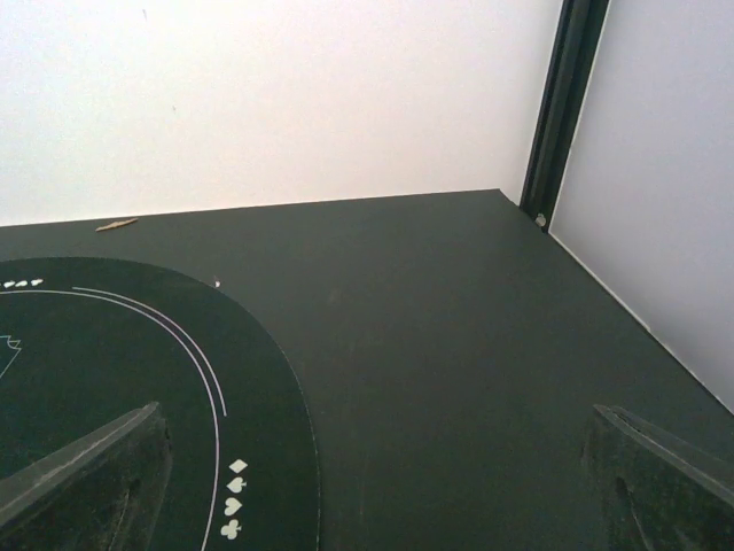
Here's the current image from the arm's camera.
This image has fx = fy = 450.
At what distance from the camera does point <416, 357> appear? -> It's 0.302 m away.
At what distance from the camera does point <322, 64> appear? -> It's 0.427 m away.
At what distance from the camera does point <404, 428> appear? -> It's 0.255 m away.
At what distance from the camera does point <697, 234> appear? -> It's 0.337 m away.
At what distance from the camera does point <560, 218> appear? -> It's 0.507 m away.
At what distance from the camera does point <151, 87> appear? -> It's 0.415 m away.
